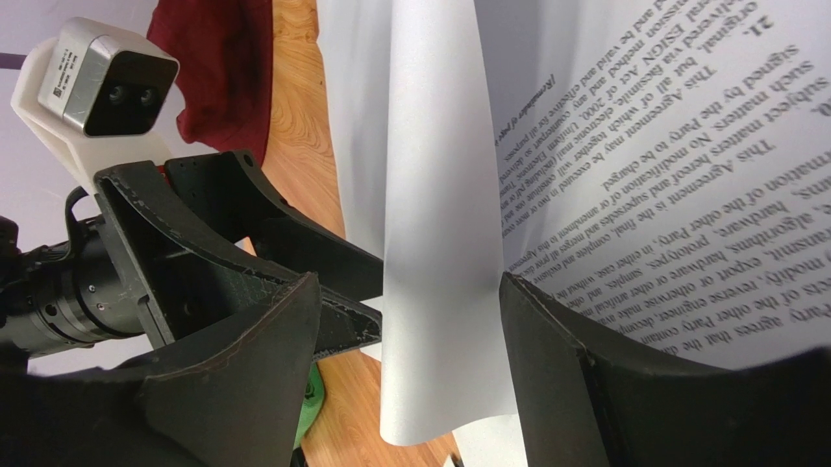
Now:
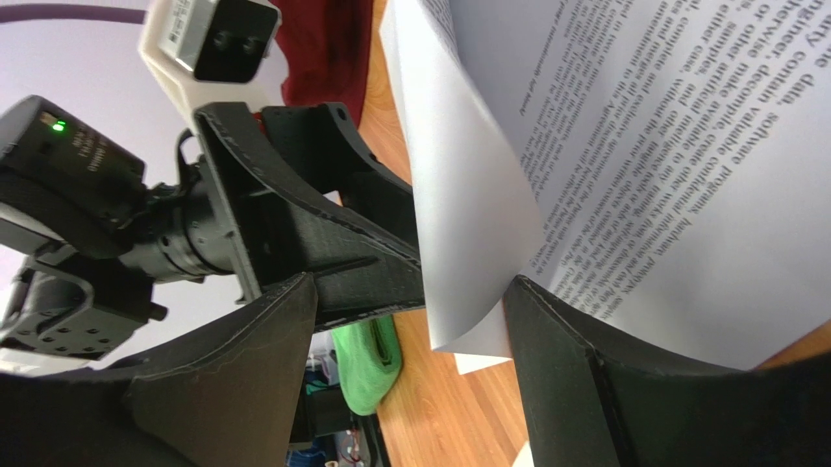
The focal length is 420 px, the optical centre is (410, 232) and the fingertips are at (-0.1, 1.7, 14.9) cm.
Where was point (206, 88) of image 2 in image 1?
[101, 145]
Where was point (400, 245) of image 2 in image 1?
[327, 293]
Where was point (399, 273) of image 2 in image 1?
[327, 319]
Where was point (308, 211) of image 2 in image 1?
[232, 269]
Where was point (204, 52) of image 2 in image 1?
[96, 107]
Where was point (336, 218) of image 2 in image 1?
[261, 273]
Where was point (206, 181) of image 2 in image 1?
[108, 244]
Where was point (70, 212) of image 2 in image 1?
out of view
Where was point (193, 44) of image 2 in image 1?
[84, 100]
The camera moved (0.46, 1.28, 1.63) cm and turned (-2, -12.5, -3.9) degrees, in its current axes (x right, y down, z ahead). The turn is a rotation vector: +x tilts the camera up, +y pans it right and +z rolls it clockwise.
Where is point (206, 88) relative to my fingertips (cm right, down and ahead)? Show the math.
Match in image 1: (101, 145)
Lens distortion: small
Without the rotation = (101, 145) rotated by (2, 12.5, 3.9) degrees = (229, 125)
Disparity in y = 125 - 88 = 37 px
Pixels from centre = 125 - 232 = -107 px
Depth = (focal length * move down - pixels from centre * move ahead) / disparity = (420 * 1.28 - (-107) * 1.63) / 37 = (537.6 - (-174.41)) / 37 = 712.01 / 37 = 19.2 cm
Right of the camera = (x - centre x) * depth / focal length = (206 - 410) * 19.2 / 420 = -9.3 cm
Down from the camera = (y - centre y) * depth / focal length = (88 - 232) * 19.2 / 420 = -6.6 cm
Offset = (right, down, depth) - fingertips = (-9.3, -6.6, 19.2) - (-0.1, 1.7, 14.9) = (-9.2, -8.3, 4.3) cm
Between the fingers? no
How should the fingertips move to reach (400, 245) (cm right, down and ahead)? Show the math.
Match in image 1: (327, 293)
Lens distortion: small
Without the rotation = (327, 293) rotated by (2, 12.5, 3.9) degrees = (416, 274)
Disparity in y = 274 - 245 = 29 px
Pixels from centre = 274 - 232 = 42 px
Depth = (focal length * move down - pixels from centre * move ahead) / disparity = (420 * 1.28 - 42 * 1.63) / 29 = (537.6 - 68.46) / 29 = 469.14 / 29 = 16.2 cm
Right of the camera = (x - centre x) * depth / focal length = (400 - 410) * 16.2 / 420 = -0.4 cm
Down from the camera = (y - centre y) * depth / focal length = (245 - 232) * 16.2 / 420 = 0.5 cm
Offset = (right, down, depth) - fingertips = (-0.4, 0.5, 16.2) - (-0.1, 1.7, 14.9) = (-0.3, -1.2, 1.3) cm
Between the fingers? no
